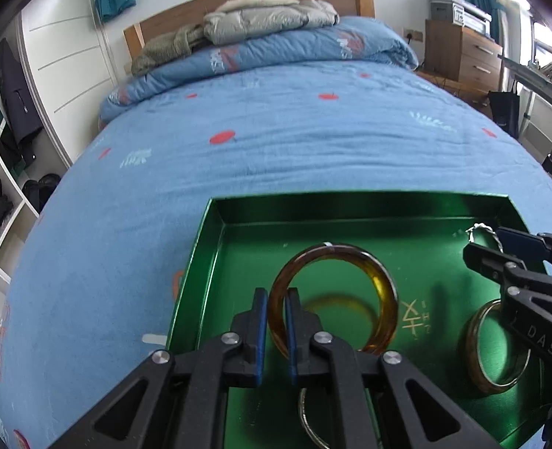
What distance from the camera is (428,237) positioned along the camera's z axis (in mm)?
160

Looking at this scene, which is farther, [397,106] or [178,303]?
[397,106]

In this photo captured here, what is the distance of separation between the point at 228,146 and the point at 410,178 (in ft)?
0.79

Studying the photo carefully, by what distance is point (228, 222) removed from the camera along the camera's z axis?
0.19m

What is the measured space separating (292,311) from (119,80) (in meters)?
1.85

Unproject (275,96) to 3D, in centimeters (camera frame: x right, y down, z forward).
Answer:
(-0.2, -28.4, 44.7)

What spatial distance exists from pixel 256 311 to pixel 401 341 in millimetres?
99

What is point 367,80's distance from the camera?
0.51 meters

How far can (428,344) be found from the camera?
108mm

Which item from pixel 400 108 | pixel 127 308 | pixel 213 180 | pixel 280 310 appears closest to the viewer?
pixel 280 310

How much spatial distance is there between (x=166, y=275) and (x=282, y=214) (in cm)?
11.1

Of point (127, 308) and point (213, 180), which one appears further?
point (213, 180)

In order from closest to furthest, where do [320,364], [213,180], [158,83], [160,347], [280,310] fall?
[320,364] < [280,310] < [160,347] < [213,180] < [158,83]

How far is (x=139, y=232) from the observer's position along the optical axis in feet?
0.71

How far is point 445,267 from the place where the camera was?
5.54 inches

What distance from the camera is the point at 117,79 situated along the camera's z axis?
107.1cm

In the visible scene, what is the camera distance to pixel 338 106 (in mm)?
370

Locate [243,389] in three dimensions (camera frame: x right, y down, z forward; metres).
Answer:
(-0.020, 0.099, 0.110)

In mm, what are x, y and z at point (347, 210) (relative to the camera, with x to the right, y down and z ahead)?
(57, -11, 175)

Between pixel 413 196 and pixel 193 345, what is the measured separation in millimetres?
197

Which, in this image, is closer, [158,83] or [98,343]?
[98,343]

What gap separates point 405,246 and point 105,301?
0.27m

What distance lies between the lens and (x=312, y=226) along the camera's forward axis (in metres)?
0.18
